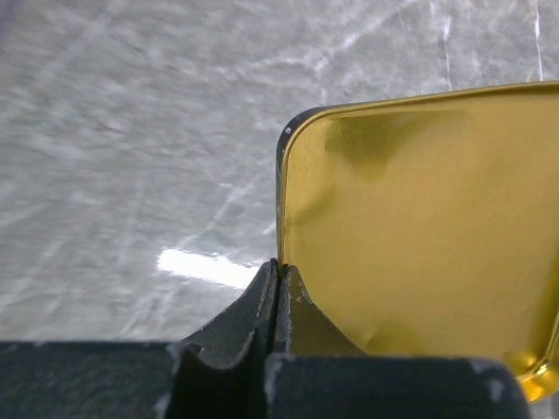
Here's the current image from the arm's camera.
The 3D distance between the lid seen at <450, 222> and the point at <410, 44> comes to 32.1 centimetres.
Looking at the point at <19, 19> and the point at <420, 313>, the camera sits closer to the point at <420, 313>.
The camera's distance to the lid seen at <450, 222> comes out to 17.8 centimetres.
